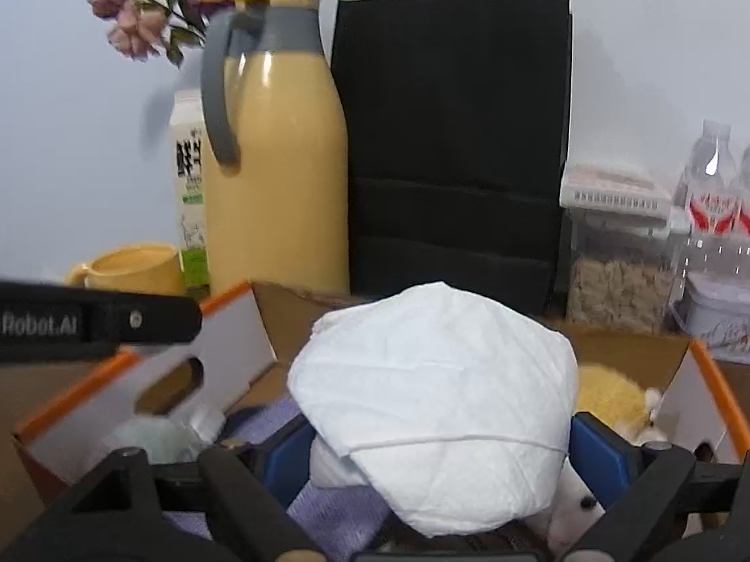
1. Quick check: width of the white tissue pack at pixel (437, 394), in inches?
2.9 in
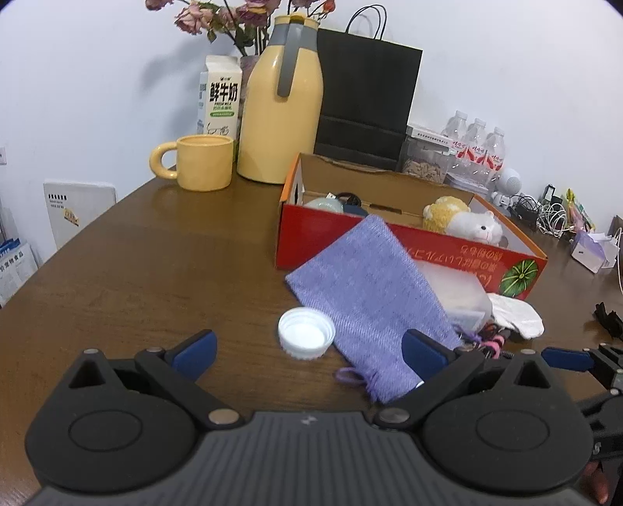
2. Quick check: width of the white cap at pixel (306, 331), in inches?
1.6 in
